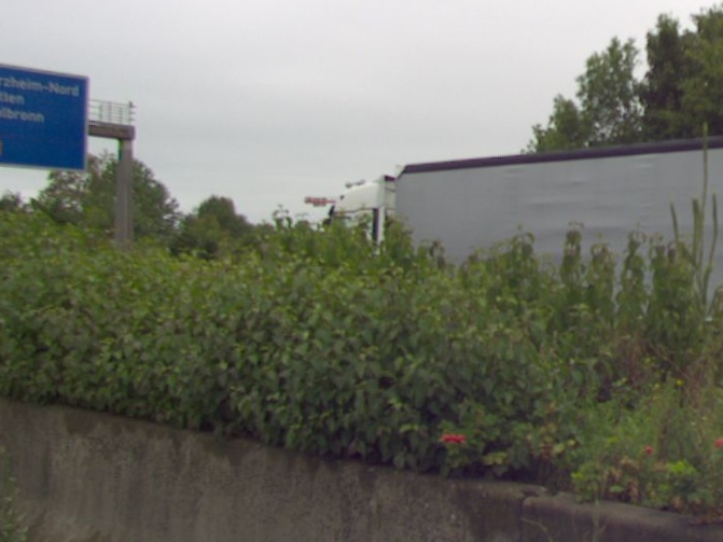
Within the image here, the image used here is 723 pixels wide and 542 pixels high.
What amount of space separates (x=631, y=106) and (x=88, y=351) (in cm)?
3841

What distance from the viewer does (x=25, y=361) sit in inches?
224

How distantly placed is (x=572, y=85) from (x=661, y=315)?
37526 mm

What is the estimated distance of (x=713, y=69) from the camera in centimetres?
3426

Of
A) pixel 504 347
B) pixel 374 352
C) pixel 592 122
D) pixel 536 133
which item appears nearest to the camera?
pixel 504 347

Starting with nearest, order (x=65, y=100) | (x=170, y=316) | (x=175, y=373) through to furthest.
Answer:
(x=175, y=373), (x=170, y=316), (x=65, y=100)

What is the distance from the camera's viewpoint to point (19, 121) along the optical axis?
5065cm

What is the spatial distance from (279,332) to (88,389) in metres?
1.25

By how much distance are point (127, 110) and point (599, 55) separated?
23.0 metres

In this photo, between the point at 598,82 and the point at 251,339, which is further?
the point at 598,82

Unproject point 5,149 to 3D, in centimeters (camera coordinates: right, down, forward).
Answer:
(-1469, -510, 5033)

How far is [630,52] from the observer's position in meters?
41.1

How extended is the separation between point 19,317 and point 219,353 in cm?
186

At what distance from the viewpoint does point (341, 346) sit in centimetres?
352

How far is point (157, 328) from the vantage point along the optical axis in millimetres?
4577

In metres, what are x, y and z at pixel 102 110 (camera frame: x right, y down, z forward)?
(-11.68, -7.36, 54.14)

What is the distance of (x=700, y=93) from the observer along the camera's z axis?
35825mm

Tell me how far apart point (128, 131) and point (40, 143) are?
419 cm

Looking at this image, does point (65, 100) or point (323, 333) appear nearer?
point (323, 333)

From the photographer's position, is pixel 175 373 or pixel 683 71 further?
pixel 683 71

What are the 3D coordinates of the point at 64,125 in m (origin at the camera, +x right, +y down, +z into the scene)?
(-12.75, -6.33, 51.76)

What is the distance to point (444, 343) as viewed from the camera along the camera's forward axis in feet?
10.9

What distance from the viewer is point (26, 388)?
18.7 ft
